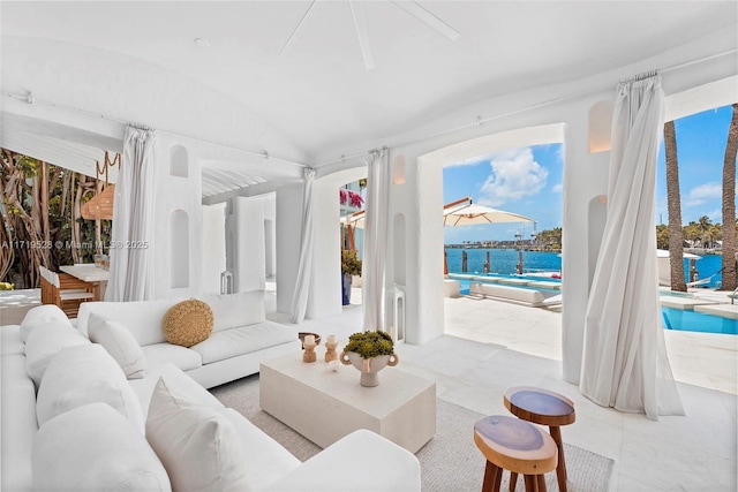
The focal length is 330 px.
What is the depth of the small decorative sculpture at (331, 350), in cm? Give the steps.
Edge pixels: (330, 334), (331, 362)
Actual size ≈ 20.6 cm
Size in pixels = √((331 − 330)² + (362 − 334)²) = 28 px
Depth = focal length × actual size ÷ size in pixels = 330 × 20.6 ÷ 28 = 242.8 cm
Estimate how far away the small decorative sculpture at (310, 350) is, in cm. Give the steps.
Edge pixels: (310, 334), (309, 363)
Actual size ≈ 21.7 cm
Size in pixels = √((310 − 309)² + (363 − 334)²) = 29 px
Depth = focal length × actual size ÷ size in pixels = 330 × 21.7 ÷ 29 = 246.9 cm
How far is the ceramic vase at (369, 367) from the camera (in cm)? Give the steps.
Edge pixels: (339, 359), (399, 361)
Actual size ≈ 37.0 cm
Size in pixels = √((399 − 339)² + (361 − 359)²) = 60 px
Depth = focal length × actual size ÷ size in pixels = 330 × 37.0 ÷ 60 = 203.5 cm
